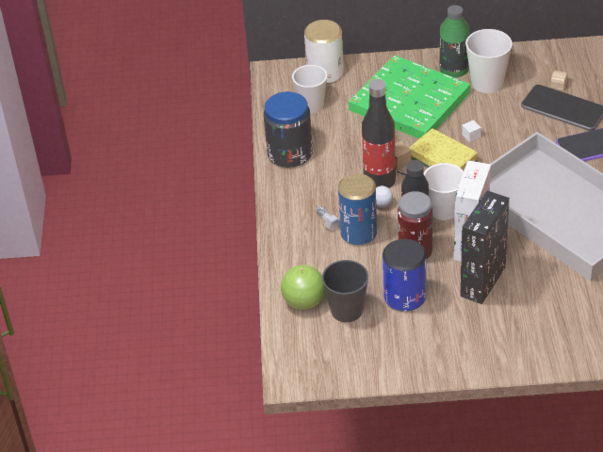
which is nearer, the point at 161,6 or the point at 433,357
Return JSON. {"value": "point at 433,357"}
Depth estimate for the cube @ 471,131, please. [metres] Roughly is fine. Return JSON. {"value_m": 2.9}
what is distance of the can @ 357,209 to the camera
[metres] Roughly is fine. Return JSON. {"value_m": 2.7}
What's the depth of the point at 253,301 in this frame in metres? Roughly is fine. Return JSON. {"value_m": 3.8}
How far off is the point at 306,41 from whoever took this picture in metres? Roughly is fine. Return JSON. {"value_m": 3.0}
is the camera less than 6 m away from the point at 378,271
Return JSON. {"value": true}
